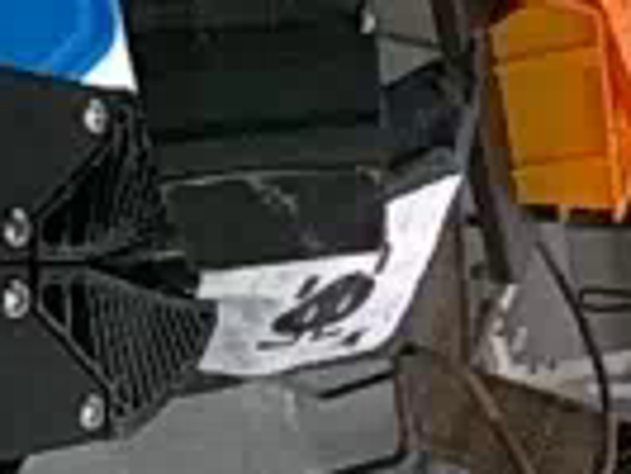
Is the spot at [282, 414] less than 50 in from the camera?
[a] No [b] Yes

a

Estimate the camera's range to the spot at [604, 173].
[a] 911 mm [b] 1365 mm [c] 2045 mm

b

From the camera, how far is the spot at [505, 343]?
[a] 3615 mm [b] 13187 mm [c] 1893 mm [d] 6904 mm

a

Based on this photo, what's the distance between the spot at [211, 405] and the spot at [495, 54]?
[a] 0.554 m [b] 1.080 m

b

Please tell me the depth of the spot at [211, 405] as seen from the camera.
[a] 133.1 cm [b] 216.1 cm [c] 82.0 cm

b

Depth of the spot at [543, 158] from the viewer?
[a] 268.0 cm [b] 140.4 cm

b

